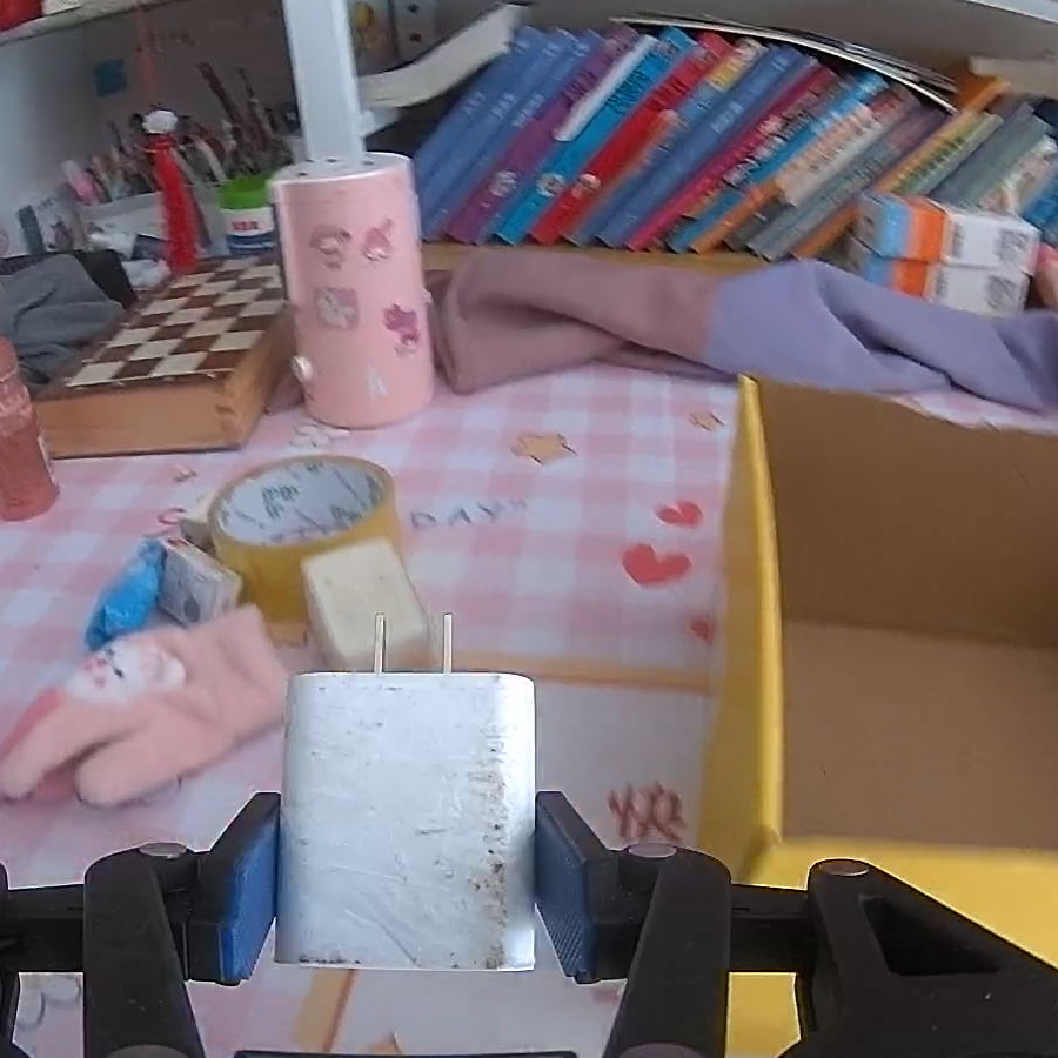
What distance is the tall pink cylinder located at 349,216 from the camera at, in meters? About 0.465 meters
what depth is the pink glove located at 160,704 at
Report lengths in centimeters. About 34.0 centimeters
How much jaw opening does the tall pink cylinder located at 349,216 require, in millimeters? About 81 millimeters
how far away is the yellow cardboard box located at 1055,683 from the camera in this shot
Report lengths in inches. About 12.7 inches
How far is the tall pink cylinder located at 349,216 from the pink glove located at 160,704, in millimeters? About 297 millimeters
